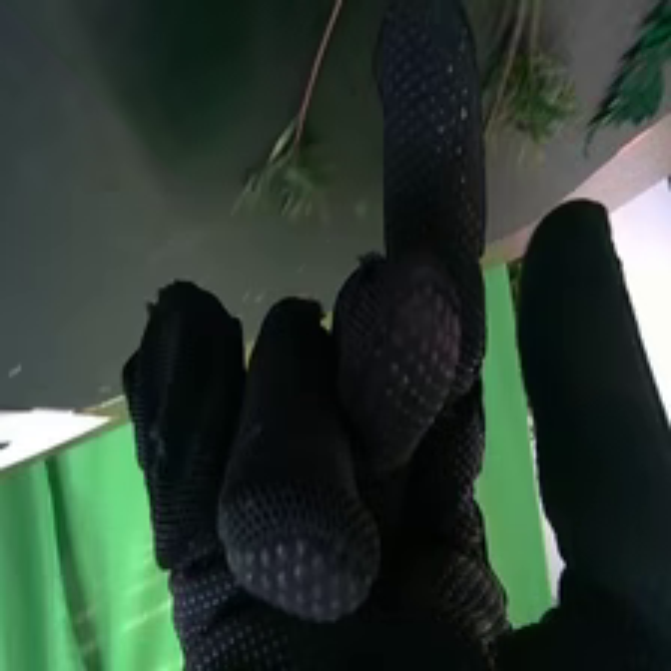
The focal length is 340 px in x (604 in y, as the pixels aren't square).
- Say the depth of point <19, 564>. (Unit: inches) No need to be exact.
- 41 in.
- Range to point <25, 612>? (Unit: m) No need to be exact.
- 1.04 m.
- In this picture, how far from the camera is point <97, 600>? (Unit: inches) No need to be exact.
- 43 in.
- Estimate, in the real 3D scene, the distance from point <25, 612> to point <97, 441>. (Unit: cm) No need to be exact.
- 33 cm.
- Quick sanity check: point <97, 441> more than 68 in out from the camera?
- No.
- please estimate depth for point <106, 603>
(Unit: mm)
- 1093 mm.
